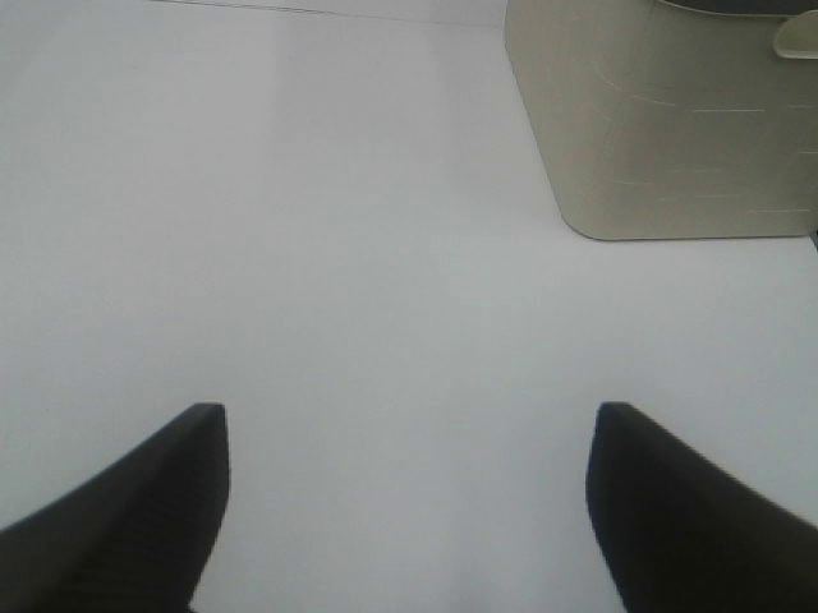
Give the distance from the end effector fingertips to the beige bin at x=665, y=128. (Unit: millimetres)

Roughly 337 millimetres.

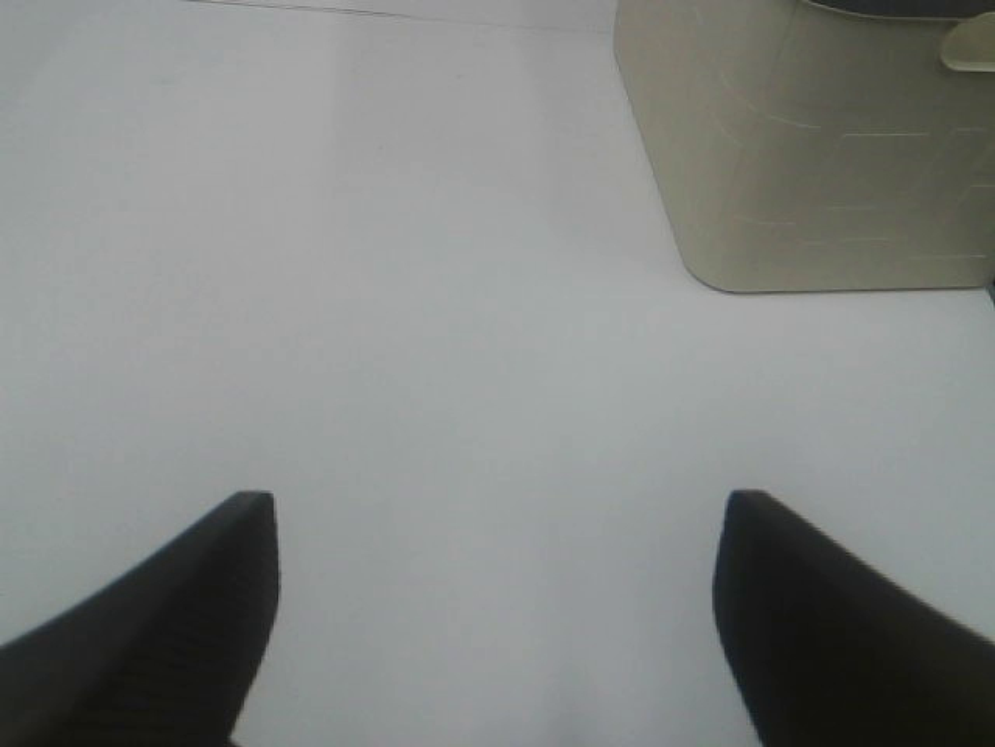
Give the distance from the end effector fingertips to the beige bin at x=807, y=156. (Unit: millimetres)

Roughly 337 millimetres.

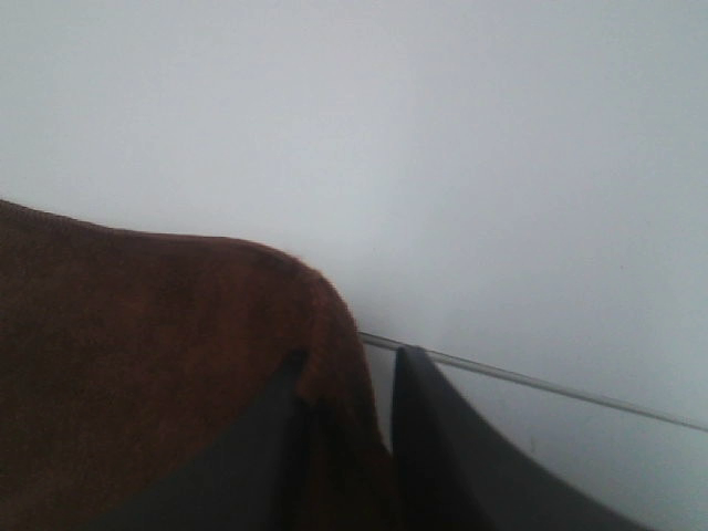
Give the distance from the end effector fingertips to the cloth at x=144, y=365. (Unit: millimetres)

Roughly 108 millimetres.

